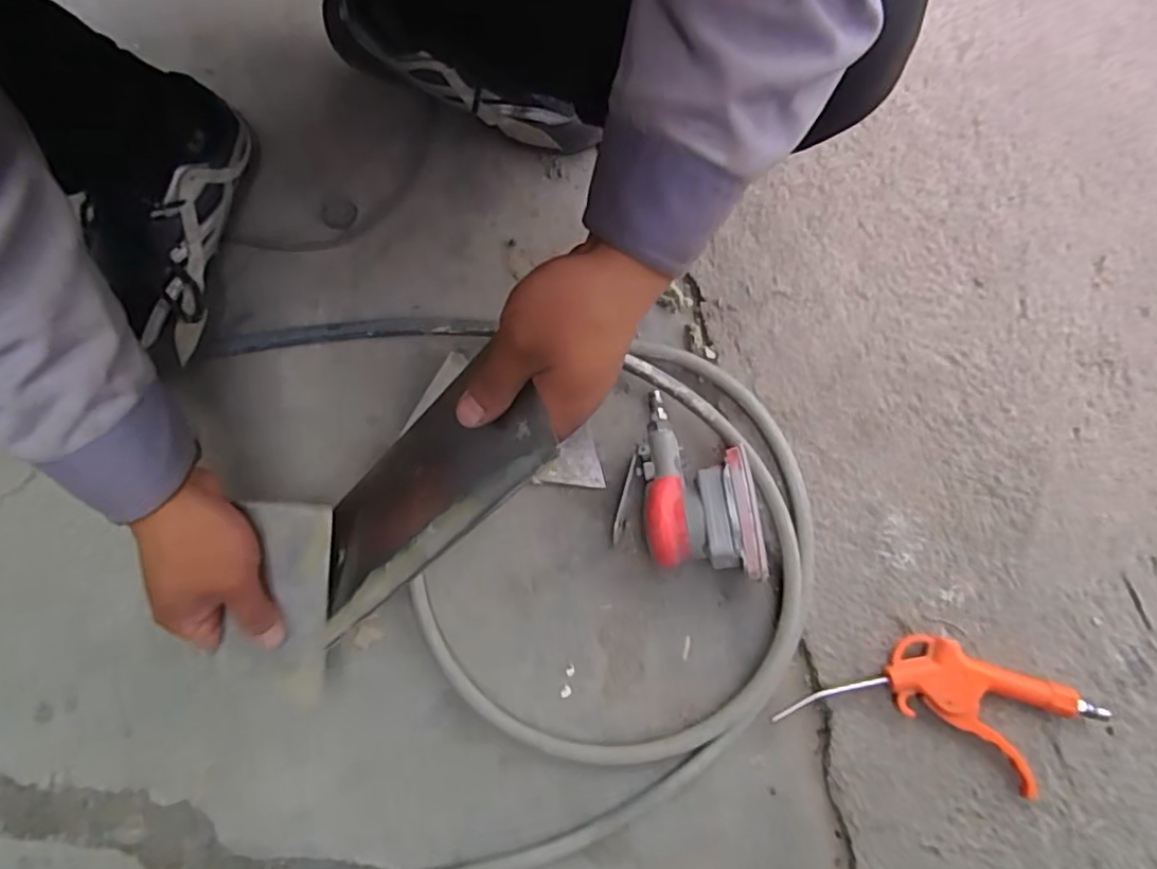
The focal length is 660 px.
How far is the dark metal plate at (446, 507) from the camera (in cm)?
41.6
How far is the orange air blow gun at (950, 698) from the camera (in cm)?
51.9
